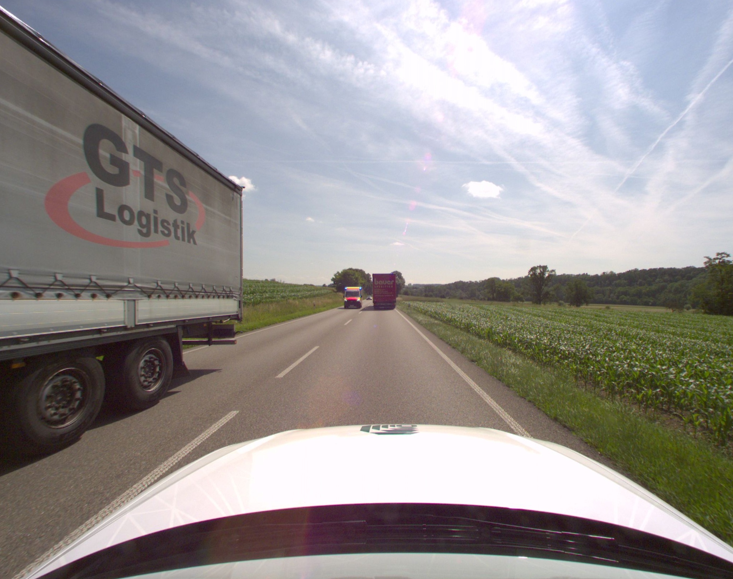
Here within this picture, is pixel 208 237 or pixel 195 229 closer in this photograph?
pixel 195 229

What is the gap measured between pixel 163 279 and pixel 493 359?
596 centimetres

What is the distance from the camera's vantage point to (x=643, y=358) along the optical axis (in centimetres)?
920

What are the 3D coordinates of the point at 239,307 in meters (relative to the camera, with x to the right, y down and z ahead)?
(-2.79, 0.41, 7.80)

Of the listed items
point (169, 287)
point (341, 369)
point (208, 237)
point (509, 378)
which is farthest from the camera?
point (341, 369)

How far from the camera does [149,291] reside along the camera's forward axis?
4.96 metres

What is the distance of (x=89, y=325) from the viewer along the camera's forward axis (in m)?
3.96

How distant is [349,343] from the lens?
1115 centimetres

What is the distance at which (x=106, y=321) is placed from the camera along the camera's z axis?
13.6 feet

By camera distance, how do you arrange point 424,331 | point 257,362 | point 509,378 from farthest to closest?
point 424,331
point 257,362
point 509,378

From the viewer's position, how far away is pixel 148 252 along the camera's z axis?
4.96 meters

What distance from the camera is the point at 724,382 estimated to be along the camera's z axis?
22.7ft

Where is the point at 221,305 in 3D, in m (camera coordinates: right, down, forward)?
(-2.84, 0.31, 7.00)

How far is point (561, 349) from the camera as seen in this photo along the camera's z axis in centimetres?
1050

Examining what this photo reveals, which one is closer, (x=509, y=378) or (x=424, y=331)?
(x=509, y=378)

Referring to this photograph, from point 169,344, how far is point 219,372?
2.14 metres

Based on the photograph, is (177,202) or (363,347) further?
(363,347)

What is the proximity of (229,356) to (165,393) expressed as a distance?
346 centimetres

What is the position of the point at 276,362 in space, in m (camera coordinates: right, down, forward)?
(-2.09, 1.71, 8.22)

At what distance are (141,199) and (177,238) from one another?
0.80 m

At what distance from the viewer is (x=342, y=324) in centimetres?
1869

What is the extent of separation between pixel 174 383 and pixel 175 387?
0.12 m

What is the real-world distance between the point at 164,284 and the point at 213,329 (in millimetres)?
1951
